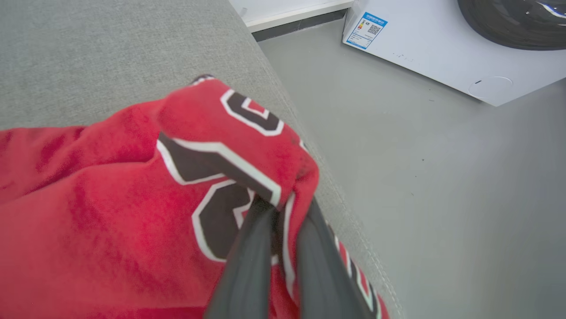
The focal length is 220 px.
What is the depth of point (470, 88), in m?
0.794
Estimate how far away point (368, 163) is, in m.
0.668
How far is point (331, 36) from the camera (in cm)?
76.7
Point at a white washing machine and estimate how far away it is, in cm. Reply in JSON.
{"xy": [500, 60], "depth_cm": 66.7}
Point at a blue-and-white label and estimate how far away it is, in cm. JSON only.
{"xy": [370, 25], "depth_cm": 65.8}
